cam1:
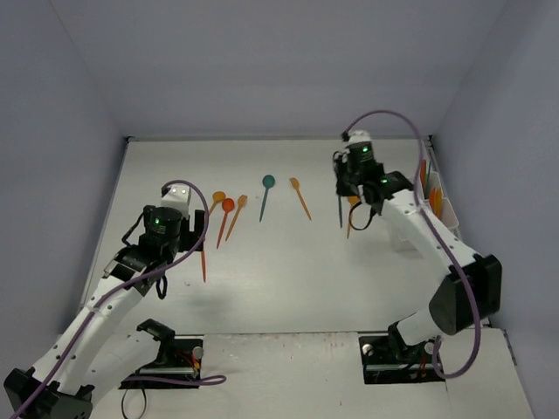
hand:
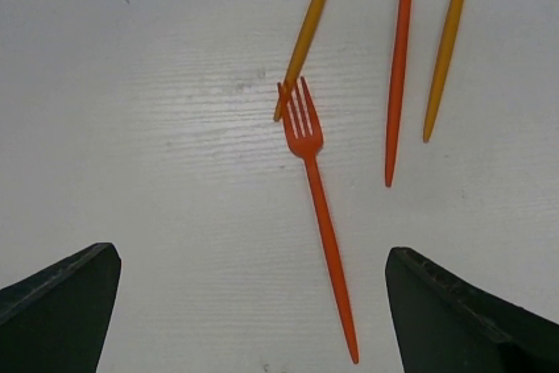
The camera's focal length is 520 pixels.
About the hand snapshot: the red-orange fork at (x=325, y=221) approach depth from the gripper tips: 4 inches.
